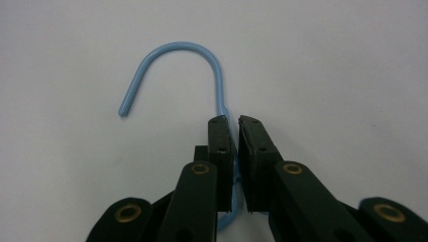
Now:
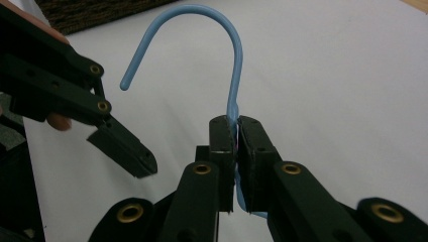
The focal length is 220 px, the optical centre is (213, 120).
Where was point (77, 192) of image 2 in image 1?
[26, 155]
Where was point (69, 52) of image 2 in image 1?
moved
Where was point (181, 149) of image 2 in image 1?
[184, 93]
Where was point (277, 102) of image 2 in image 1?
[343, 18]
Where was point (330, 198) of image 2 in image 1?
on the gripper
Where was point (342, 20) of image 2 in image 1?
out of view
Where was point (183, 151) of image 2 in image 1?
[188, 96]
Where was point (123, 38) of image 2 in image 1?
out of view
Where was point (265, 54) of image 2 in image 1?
out of view
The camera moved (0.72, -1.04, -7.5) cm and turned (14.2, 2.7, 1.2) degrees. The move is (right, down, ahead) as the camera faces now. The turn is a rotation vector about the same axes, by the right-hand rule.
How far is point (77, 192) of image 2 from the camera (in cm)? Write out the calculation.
In image 1: (26, 155)
Lens distortion: small
Corrected for the turn = (26, 155) rotated by (-14.2, -2.7, -1.2) degrees = (-7, 222)
Parallax in x = -7 - 77 = -84 px
Pixels from centre = -7 - 213 = -220 px
Depth = (focal length * move right - pixels from centre * move ahead) / parallax = (220 * 0.72 - (-220) * (-7.5)) / (-84) = (158.4 - 1650) / (-84) = -1491.6 / (-84) = 17.8 cm
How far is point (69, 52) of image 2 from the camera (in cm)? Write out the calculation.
In image 1: it moved, so can't triangulate
Depth by eye: about 12.4 cm
